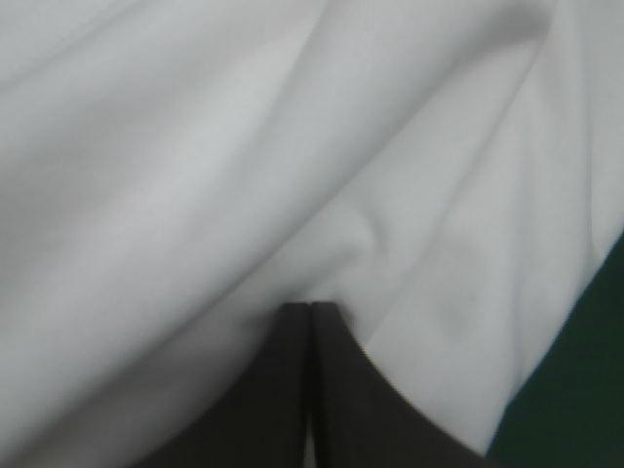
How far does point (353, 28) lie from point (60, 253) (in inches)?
3.18

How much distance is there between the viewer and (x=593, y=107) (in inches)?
6.27

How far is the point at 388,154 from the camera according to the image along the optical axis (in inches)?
5.15

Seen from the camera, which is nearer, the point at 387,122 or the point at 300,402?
the point at 300,402

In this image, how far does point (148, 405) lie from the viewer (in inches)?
4.28

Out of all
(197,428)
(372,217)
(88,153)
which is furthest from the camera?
(372,217)

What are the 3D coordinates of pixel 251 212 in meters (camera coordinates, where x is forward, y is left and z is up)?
(0.106, 0.013, 0.000)

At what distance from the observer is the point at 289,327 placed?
0.101 m

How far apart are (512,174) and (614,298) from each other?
57 millimetres

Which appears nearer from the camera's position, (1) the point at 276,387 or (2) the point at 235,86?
(1) the point at 276,387

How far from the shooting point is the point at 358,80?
11.5cm

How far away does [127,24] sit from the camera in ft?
0.330

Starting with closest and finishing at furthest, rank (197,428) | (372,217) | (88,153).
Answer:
(197,428) < (88,153) < (372,217)

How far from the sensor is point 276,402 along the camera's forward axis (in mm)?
75

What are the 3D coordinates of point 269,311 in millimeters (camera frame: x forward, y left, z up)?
(119, 9, -25)

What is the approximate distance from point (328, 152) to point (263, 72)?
2.3 centimetres

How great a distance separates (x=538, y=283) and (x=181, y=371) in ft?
0.352

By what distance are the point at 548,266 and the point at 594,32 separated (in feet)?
0.255

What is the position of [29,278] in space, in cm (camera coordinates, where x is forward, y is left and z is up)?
(9.3, 5.3, -1.3)

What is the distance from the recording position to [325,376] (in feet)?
0.273

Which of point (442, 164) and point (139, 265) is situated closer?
point (139, 265)

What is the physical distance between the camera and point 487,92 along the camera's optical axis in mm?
141

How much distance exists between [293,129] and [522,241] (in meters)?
0.081
